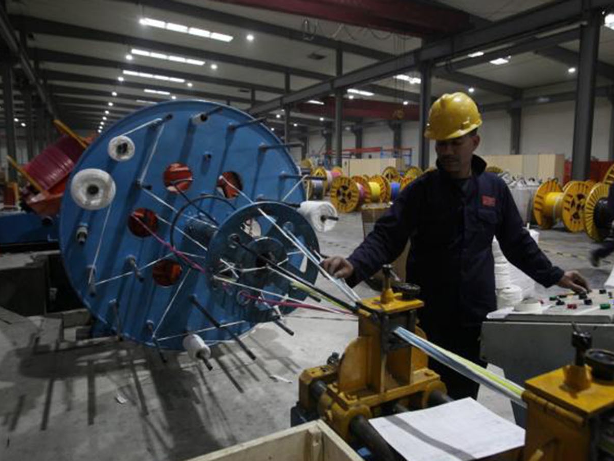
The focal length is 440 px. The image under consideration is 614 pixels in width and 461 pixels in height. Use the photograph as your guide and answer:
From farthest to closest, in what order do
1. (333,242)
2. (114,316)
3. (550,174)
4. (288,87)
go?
1. (288,87)
2. (550,174)
3. (333,242)
4. (114,316)

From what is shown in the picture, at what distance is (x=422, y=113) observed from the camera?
9570 millimetres

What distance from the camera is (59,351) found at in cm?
274

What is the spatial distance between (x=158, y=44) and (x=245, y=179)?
405 inches

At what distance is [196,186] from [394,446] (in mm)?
1843

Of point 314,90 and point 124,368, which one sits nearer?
point 124,368

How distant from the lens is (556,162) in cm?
1193

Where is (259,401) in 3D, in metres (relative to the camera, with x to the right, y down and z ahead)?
(-0.24, 0.87, 2.24)

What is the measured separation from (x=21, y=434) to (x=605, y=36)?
12.5m

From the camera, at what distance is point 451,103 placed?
4.95 ft

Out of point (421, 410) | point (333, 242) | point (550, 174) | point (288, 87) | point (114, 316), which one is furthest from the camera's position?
point (288, 87)

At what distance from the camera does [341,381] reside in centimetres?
101

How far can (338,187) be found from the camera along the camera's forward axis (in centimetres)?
1156

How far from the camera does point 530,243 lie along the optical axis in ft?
5.67

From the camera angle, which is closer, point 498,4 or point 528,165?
point 498,4

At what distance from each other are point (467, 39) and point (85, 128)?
2608 centimetres

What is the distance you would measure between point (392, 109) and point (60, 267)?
15509 mm

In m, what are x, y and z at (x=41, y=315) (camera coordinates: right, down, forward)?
(-2.32, 0.74, 3.83)

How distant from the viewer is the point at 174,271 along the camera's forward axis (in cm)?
244

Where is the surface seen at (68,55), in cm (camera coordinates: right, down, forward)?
(-680, -499, 1252)

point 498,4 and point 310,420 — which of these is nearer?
point 310,420

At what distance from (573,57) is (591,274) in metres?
8.36

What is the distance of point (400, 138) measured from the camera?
20.8m
